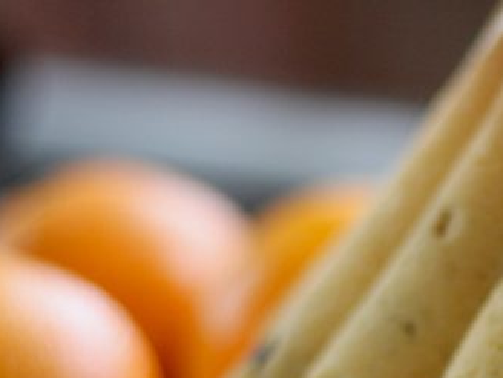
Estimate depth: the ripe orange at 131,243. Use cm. 77.5
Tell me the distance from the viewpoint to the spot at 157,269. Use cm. 77.3
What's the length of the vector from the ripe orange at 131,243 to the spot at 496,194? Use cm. 22.7
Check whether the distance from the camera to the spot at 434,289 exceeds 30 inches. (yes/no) no
